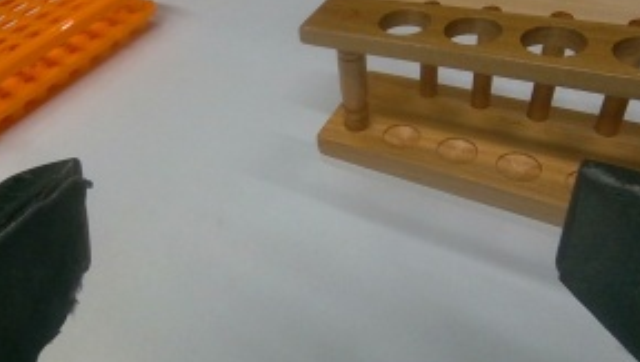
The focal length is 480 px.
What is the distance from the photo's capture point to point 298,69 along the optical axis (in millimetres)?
349

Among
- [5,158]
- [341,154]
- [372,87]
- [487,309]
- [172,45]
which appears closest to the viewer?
[487,309]

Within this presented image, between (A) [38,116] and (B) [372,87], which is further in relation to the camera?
(A) [38,116]

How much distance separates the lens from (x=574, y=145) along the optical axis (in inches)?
9.76

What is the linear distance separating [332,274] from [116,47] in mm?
305

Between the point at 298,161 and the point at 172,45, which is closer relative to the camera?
the point at 298,161

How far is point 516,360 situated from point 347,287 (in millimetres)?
72

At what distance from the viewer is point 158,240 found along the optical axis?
0.258 metres

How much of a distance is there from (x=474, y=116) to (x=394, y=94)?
0.157ft

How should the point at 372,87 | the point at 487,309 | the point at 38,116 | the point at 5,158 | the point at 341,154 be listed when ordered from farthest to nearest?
the point at 38,116 > the point at 5,158 > the point at 372,87 > the point at 341,154 > the point at 487,309

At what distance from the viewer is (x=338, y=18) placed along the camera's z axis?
0.732 ft

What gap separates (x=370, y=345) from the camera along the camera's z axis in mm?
208

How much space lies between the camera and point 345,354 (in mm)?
207

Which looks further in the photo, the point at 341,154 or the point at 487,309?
the point at 341,154

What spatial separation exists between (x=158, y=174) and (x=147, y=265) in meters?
0.067

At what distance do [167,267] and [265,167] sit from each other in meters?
0.080

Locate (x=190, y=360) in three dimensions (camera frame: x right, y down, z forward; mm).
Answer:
(-57, 79, 212)

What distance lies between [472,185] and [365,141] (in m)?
0.060

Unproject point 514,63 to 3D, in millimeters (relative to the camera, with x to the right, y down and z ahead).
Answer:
(73, -45, 188)

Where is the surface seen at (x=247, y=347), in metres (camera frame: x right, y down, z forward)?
(-0.032, 0.072, 0.213)

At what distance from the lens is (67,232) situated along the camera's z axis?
2.86 inches

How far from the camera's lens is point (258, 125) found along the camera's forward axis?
0.312m

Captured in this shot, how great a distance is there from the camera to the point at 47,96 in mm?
373
